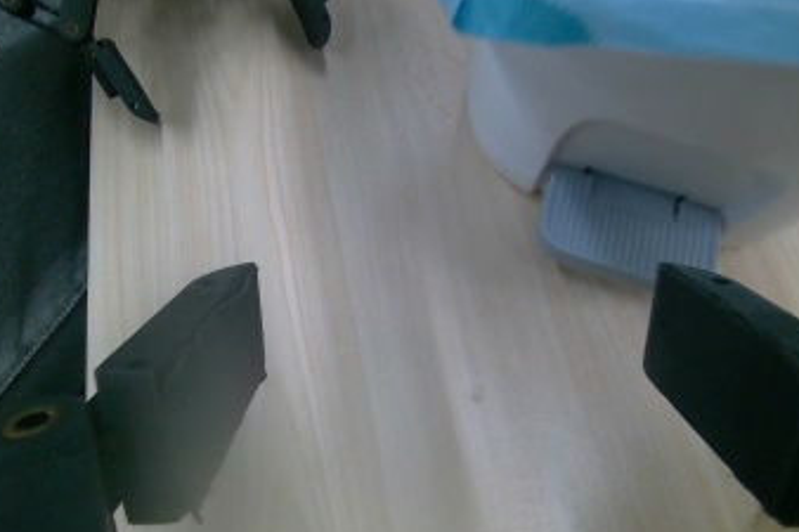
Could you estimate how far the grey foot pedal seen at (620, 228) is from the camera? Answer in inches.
Roughly 7.8 inches
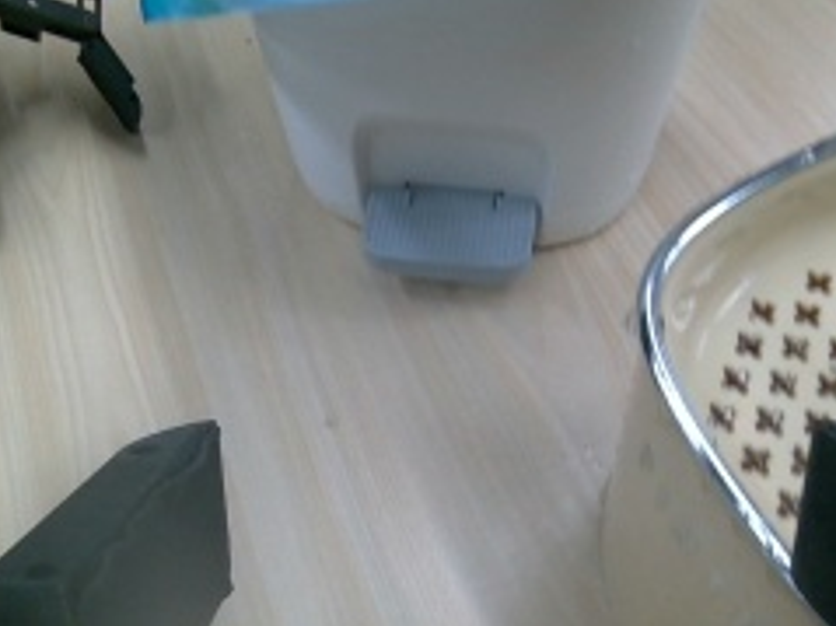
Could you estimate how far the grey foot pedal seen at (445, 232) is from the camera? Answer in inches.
Roughly 11.8 inches
